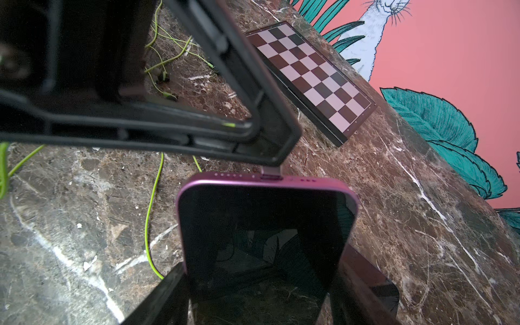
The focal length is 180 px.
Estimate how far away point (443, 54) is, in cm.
38.0
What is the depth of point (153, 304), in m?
0.065
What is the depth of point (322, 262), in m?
0.078
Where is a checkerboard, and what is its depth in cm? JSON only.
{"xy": [322, 93], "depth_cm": 34.9}
